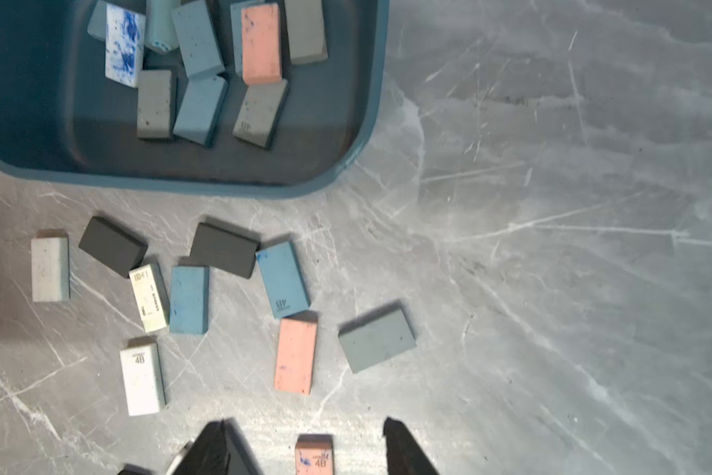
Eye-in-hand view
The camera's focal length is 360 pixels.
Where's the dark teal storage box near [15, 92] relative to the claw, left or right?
left

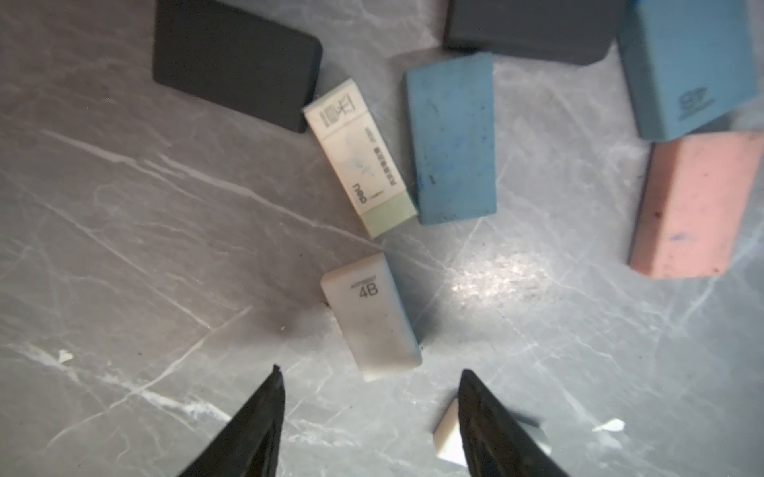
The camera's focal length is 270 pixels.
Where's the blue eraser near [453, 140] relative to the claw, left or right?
right

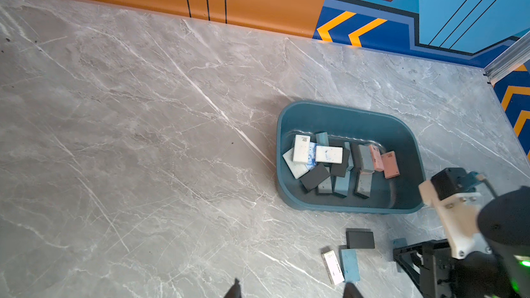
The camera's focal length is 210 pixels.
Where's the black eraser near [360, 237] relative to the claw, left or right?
right

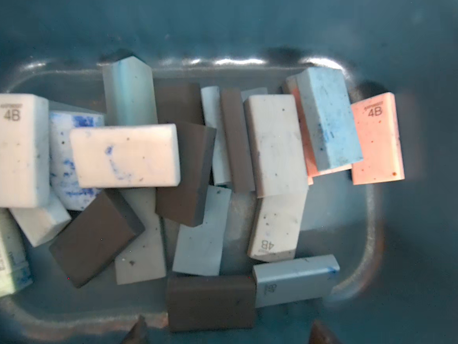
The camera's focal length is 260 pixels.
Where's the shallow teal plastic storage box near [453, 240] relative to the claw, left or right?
right

